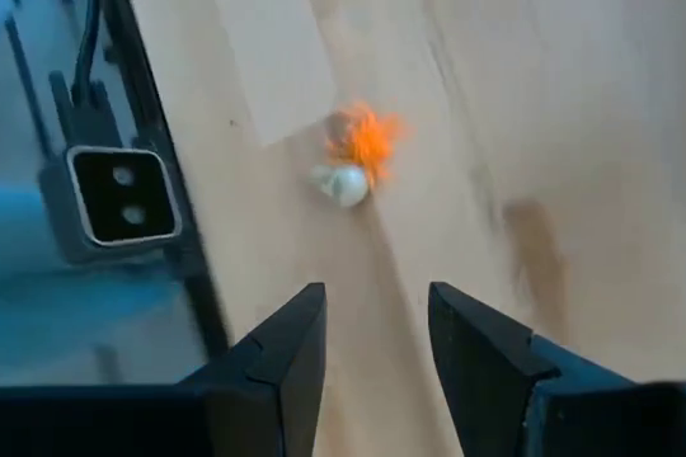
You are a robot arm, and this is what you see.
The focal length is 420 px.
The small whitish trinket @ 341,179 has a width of 21 mm.
